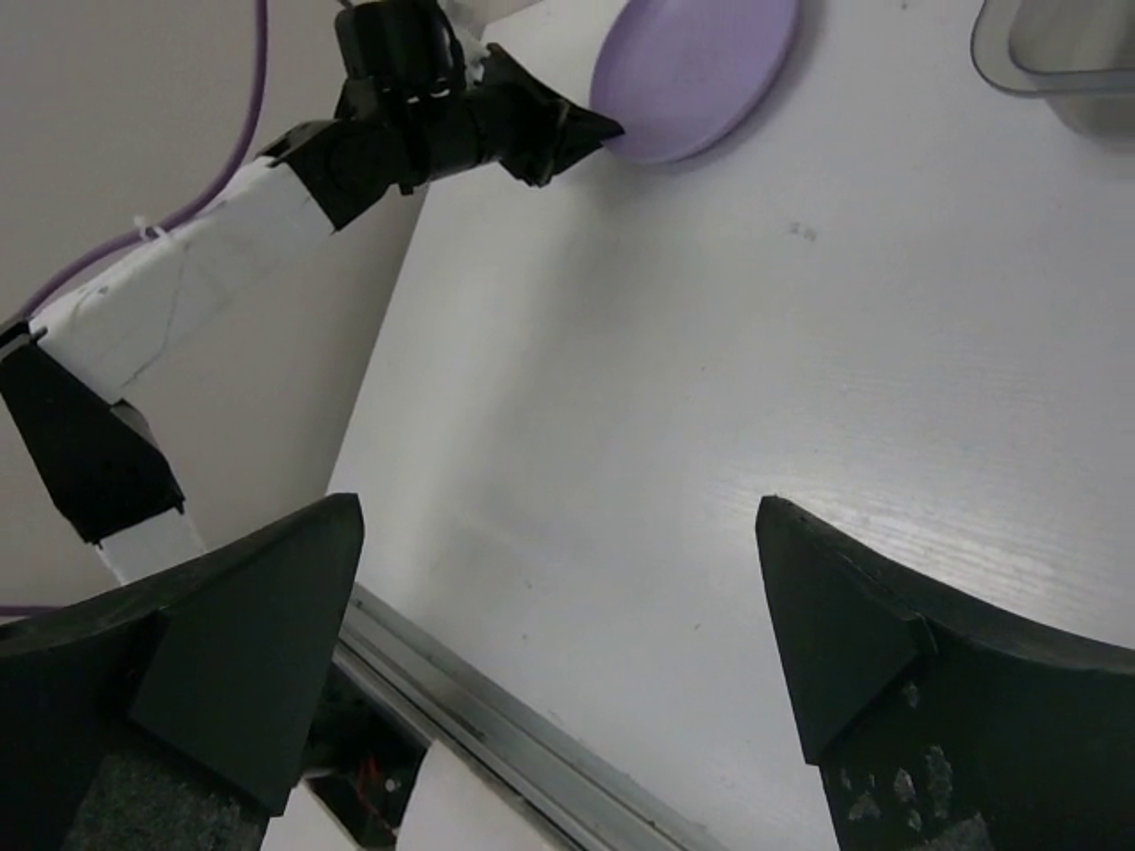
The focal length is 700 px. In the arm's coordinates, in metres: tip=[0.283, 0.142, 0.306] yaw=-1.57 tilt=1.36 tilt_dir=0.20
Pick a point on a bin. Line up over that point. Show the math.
Bin: at (1047, 54)
Going straight down, the gripper lands at: (970, 632)
Error right in the image ≈ 0.106 m
Error up in the image ≈ 0.249 m
Image right, in the arm's axes = (cos(yaw), sin(yaw)) = (cos(-1.57), sin(-1.57)) = (0.001, -1.000)
Image up, in the arm's axes = (-sin(yaw), cos(yaw)) = (1.000, 0.001)
Move = error right * image right + error up * image up = 0.106 * (0.001, -1.000) + 0.249 * (1.000, 0.001) = (0.249, -0.106) m
Target = tip + move = (0.283, 0.142) + (0.249, -0.106) = (0.532, 0.036) m
Length of the move = sqrt(0.249^2 + (-0.106)^2) = 0.271 m
Lined up to begin with (within 0.02 m)? 0.271 >= 0.02, so no
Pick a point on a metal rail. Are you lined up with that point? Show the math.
Metal rail: at (516, 747)
Going straight down, the gripper lands at: (970, 632)
Error right in the image ≈ -0.333 m
Error up in the image ≈ -0.060 m
Image right, in the arm's axes = (cos(yaw), sin(yaw)) = (cos(-1.57), sin(-1.57)) = (0.001, -1.000)
Image up, in the arm's axes = (-sin(yaw), cos(yaw)) = (1.000, 0.001)
Move = error right * image right + error up * image up = -0.333 * (0.001, -1.000) + (-0.060) * (1.000, 0.001) = (-0.060, 0.333) m
Target = tip + move = (0.283, 0.142) + (-0.060, 0.333) = (0.223, 0.475) m
Length of the move = sqrt((-0.060)^2 + 0.333^2) = 0.338 m
Lined up (within 0.02 m)? 0.338 >= 0.02, so no
